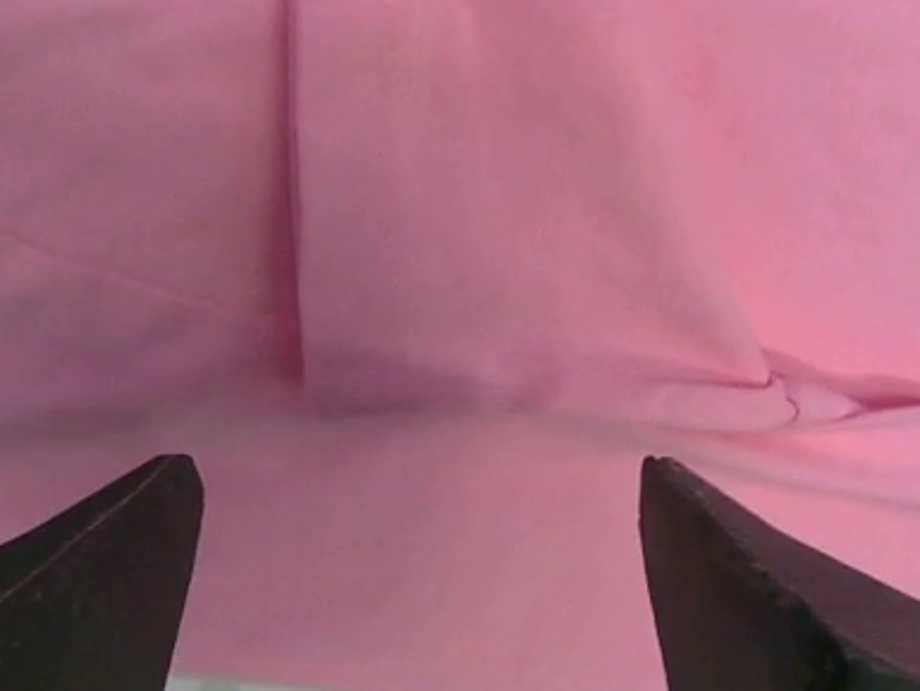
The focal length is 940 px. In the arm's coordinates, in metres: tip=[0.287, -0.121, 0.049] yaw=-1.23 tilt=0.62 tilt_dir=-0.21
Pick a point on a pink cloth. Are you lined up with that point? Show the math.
Pink cloth: pixel (476, 147)
Going straight down, the gripper lands at: (354, 387)
Error right in the picture: about 0.025 m
Error up in the picture: about 0.045 m
Picture right, in the arm's axes = (cos(yaw), sin(yaw)) = (cos(-1.23), sin(-1.23)) = (0.334, -0.942)
Picture up, in the arm's axes = (-sin(yaw), cos(yaw)) = (0.942, 0.334)
Move = error right * picture right + error up * picture up = 0.025 * (0.334, -0.942) + 0.045 * (0.942, 0.334) = (0.051, -0.009) m
New position = tip + move = (0.287, -0.121) + (0.051, -0.009) = (0.338, -0.130) m
Length of the move = sqrt(0.051^2 + (-0.009)^2) = 0.052 m
Lined up (within 0.02 m)? 0.052 >= 0.02, so no
